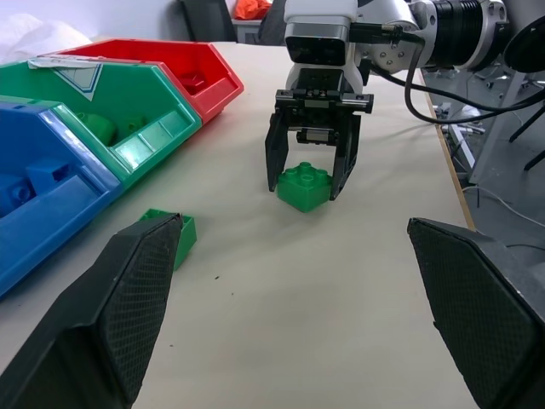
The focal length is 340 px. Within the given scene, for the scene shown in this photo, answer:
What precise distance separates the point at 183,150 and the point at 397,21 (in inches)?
8.71

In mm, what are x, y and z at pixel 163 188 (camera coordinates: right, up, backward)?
(-89, 14, -276)

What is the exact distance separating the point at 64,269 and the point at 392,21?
30.4cm

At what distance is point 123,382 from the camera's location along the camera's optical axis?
64mm

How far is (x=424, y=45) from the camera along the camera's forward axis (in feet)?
0.933

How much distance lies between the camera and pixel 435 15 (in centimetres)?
27.5

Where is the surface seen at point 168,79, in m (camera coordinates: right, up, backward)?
(-0.095, 0.116, -0.308)

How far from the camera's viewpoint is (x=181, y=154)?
323 mm

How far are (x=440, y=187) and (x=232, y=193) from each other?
17.1 cm

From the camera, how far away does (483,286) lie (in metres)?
0.067

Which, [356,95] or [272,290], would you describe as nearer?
[272,290]

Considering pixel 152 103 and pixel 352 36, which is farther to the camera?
pixel 152 103

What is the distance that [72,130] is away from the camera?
21.1 cm

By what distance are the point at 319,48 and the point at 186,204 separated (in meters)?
0.146

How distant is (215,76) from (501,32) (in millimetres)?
290

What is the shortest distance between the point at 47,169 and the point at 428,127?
0.364 meters

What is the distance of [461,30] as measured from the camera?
0.914 feet

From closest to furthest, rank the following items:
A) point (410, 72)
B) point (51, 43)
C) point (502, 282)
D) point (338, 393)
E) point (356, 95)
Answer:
point (502, 282) < point (338, 393) < point (356, 95) < point (410, 72) < point (51, 43)

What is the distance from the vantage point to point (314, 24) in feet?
0.699

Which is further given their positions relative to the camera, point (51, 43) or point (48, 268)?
point (51, 43)

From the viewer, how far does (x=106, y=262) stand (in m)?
0.068

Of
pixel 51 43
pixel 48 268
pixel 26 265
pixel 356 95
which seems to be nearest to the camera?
pixel 26 265

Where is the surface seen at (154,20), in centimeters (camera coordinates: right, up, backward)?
(-34.3, 54.7, -97.8)
